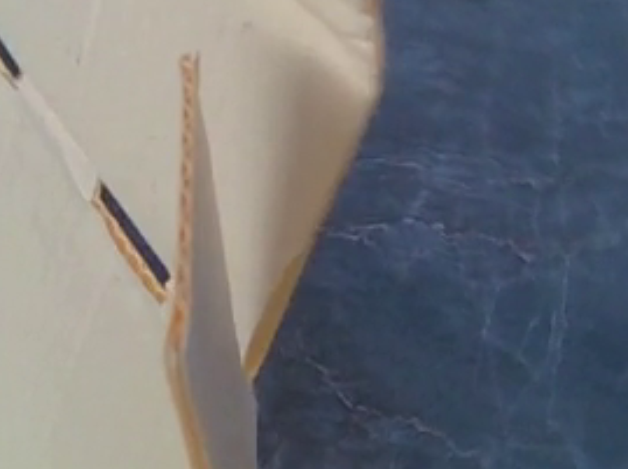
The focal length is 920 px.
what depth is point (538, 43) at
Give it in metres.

0.249 meters

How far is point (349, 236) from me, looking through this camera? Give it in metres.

0.237 meters

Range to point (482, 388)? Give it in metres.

0.218 meters

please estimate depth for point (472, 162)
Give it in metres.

0.239 meters

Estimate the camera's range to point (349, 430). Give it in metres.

0.219 meters

